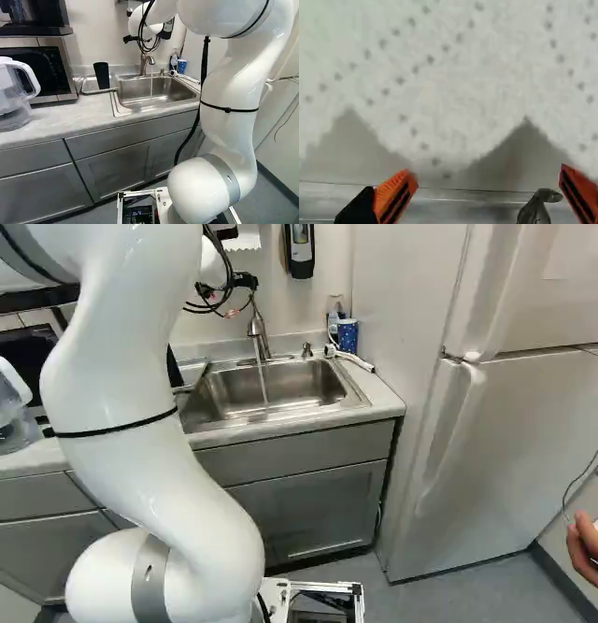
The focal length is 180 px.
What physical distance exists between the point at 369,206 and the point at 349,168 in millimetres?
286

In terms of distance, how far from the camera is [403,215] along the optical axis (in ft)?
1.291

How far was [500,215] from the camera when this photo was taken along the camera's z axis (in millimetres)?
354

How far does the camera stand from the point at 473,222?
1.239ft

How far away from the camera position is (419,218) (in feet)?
1.288

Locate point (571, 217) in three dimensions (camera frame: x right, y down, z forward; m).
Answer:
(0.259, 0.226, 0.324)

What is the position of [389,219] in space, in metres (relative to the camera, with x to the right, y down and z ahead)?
(-0.043, 0.080, 0.139)

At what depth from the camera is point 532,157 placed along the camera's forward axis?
29.3 cm

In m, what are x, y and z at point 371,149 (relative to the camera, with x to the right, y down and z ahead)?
(-0.129, 0.065, 0.339)

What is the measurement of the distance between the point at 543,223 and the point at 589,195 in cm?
13.0

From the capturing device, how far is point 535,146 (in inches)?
10.90

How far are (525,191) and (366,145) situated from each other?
315 millimetres

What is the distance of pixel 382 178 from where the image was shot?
0.381 meters

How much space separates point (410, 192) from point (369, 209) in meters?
0.053

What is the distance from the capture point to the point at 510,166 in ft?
1.024

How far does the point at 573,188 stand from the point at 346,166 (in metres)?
0.382

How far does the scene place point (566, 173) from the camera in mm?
141
